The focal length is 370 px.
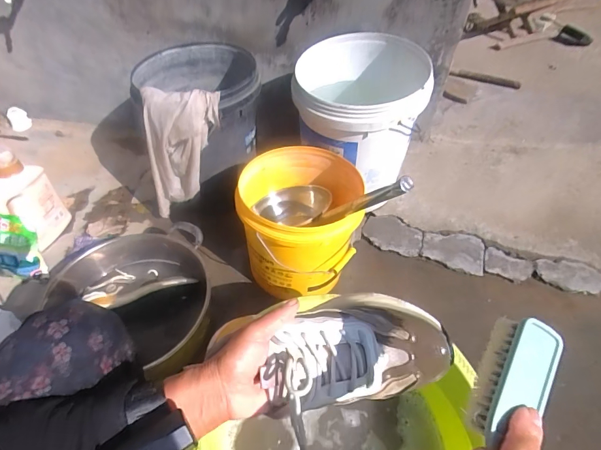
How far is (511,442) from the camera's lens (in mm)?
250

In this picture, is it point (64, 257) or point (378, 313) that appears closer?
point (378, 313)

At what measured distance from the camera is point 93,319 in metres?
0.368

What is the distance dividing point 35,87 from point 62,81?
5.11 inches

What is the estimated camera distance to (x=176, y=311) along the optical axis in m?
0.781

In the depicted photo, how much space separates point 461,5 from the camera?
0.970 metres

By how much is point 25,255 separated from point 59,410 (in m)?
0.679

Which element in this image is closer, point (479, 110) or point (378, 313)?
point (378, 313)

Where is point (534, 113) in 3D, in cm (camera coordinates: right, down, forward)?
(76.3, -36.7, 130.6)

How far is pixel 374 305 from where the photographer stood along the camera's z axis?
0.433 meters

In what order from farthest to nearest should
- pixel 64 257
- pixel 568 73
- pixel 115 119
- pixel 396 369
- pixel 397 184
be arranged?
pixel 568 73, pixel 115 119, pixel 64 257, pixel 397 184, pixel 396 369

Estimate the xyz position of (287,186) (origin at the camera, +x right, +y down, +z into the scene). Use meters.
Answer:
(-0.034, -0.095, 0.911)

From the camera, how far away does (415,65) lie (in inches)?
35.78

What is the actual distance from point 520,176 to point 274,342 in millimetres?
1052

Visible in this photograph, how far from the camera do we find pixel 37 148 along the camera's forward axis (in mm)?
1255

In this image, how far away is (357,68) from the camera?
100.0cm

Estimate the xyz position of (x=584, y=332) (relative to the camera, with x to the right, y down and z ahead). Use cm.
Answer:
(60.8, 23.4, 86.8)

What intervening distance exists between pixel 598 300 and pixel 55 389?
1105 millimetres

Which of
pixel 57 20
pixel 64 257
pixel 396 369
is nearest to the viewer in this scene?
pixel 396 369

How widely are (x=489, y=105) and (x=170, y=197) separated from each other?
1.111m

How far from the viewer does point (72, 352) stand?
34.4cm

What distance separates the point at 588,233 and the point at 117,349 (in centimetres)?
115.4

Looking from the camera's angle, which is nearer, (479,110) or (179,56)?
(179,56)
